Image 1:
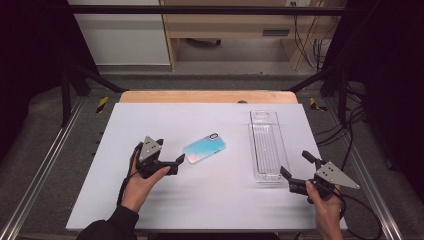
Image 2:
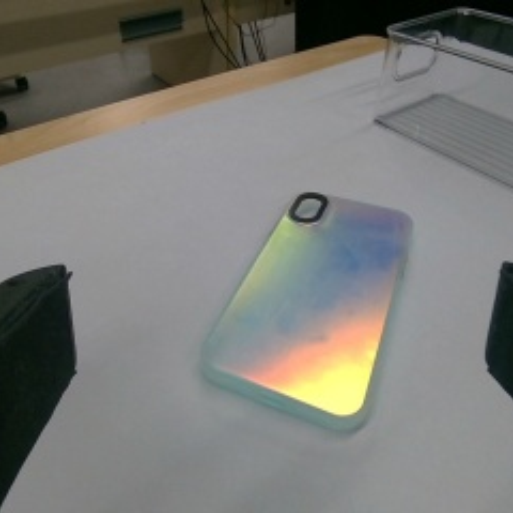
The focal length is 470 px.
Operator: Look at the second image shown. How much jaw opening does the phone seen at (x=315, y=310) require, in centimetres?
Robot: 7.5
